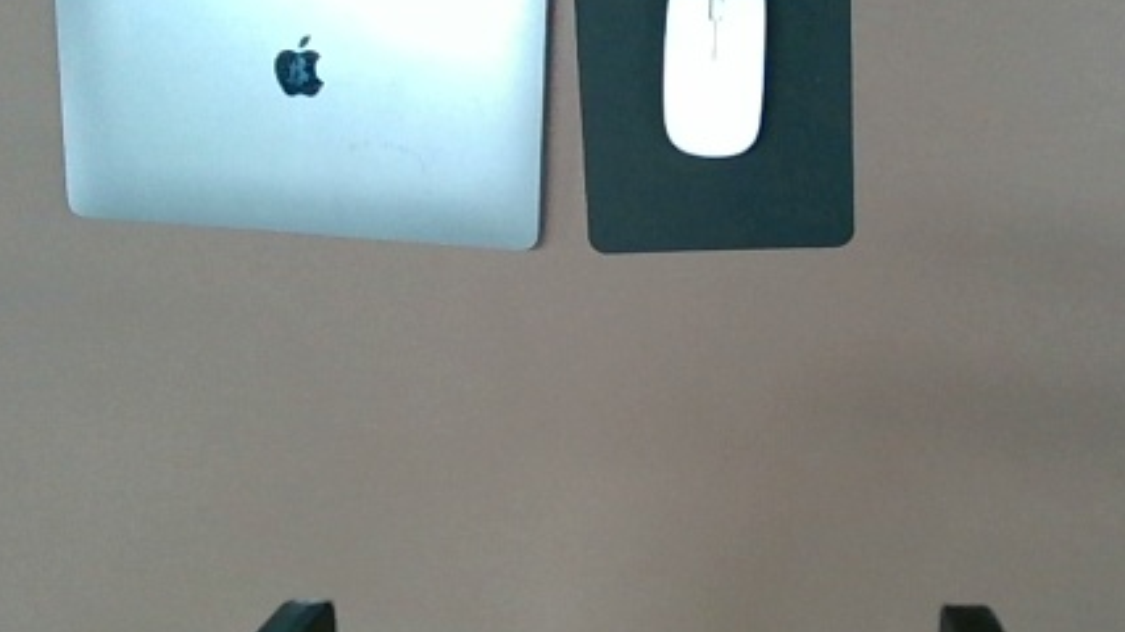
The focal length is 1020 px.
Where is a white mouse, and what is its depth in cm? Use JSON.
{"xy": [720, 9], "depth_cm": 59.3}
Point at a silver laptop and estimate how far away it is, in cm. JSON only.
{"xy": [304, 56], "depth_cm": 62.3}
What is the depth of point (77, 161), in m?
0.649
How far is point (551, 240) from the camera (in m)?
0.642
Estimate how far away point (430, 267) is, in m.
0.650
